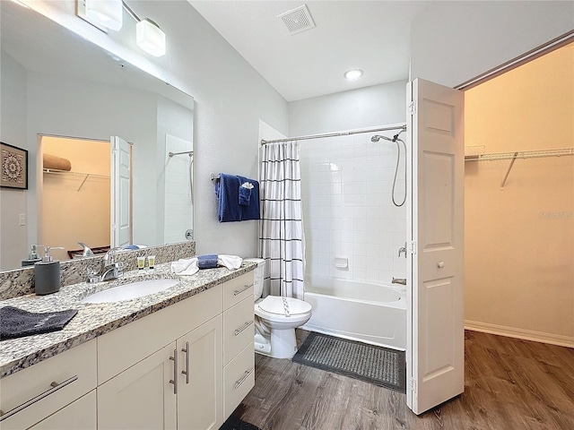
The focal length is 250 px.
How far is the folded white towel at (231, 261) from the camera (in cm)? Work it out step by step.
Edge pixels: (217, 261), (242, 263)
Physical size ~ 15.1 cm
Apparent size = sqrt((242 - 217)**2 + (263 - 261)**2) = 25 px
Depth = focal length * physical size / apparent size = 250 * 15.1 / 25 = 151.0 cm
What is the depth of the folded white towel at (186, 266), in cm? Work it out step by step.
Edge pixels: (170, 269), (198, 265)
Physical size ~ 15.4 cm
Apparent size = sqrt((198 - 170)**2 + (269 - 265)**2) = 28 px
Depth = focal length * physical size / apparent size = 250 * 15.4 / 28 = 137.5 cm
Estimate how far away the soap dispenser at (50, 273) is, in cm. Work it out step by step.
Edge pixels: (49, 246), (46, 295)
Physical size ~ 19.5 cm
Apparent size = sqrt((49 - 46)**2 + (295 - 246)**2) = 49 px
Depth = focal length * physical size / apparent size = 250 * 19.5 / 49 = 99.5 cm
